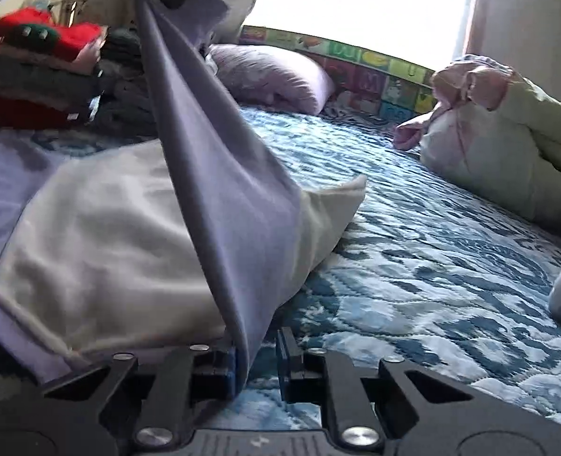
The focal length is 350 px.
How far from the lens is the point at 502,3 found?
1.311 metres

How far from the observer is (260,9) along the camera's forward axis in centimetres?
173.3

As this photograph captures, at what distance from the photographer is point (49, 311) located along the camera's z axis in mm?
168

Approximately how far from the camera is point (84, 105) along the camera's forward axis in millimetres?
547

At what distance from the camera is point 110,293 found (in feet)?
0.626

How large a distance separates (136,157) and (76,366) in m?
0.304

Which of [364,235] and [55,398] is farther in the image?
[364,235]

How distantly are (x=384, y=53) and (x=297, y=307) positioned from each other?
5.790 feet

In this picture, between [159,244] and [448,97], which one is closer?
[159,244]

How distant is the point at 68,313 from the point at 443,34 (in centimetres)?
207.6

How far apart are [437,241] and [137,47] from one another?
21.62 inches

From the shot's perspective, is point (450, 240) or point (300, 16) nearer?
point (450, 240)

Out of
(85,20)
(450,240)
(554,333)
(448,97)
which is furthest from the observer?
(85,20)

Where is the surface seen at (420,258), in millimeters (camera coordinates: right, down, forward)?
(152, 31, 359)

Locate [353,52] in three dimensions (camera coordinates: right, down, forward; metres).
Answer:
(0.395, -0.926, 1.660)

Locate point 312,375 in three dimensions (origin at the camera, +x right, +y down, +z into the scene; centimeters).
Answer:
(0.9, 4.0, 8.9)

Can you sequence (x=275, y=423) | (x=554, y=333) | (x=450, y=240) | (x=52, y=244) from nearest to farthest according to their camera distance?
(x=275, y=423) < (x=52, y=244) < (x=554, y=333) < (x=450, y=240)

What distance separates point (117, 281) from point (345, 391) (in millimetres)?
174

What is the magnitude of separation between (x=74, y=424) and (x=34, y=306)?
15.9 cm

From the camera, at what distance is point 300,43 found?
5.664 feet

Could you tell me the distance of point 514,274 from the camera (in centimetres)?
39.6

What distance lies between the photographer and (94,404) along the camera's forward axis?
57mm

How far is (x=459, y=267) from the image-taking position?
36.2cm
